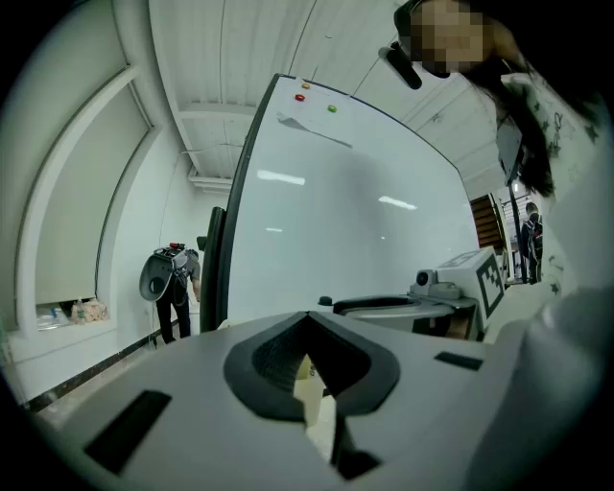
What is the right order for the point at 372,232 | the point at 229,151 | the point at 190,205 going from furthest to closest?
1. the point at 190,205
2. the point at 229,151
3. the point at 372,232

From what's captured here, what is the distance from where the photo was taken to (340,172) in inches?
11.25

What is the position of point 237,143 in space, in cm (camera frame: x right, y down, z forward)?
(-76.6, -110.9, 131.4)

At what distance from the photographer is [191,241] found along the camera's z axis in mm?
1646

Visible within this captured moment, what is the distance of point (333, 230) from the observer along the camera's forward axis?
25.8cm

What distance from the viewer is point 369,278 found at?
26.2cm

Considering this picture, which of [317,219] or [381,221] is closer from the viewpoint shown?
[317,219]

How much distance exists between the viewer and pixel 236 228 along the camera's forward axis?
0.686 ft

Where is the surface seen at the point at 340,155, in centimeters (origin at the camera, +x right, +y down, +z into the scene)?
(7.4, -20.0, 29.5)

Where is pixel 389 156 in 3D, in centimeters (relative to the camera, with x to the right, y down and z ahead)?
(23.5, -25.2, 34.8)

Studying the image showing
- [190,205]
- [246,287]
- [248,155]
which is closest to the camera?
[246,287]

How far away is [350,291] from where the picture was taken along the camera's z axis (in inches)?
9.74

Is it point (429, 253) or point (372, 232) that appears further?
point (429, 253)

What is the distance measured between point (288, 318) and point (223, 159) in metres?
2.04

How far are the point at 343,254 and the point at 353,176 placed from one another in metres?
0.17

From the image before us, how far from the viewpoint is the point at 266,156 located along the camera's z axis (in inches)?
9.55

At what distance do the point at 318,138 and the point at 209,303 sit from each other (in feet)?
1.24

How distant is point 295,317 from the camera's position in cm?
9.7

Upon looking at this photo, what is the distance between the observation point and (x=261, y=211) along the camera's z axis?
8.90 inches

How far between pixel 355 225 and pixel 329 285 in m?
0.12

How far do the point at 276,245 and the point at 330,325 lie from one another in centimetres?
16.4

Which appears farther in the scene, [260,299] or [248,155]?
[248,155]

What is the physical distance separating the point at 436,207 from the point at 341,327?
1.745ft
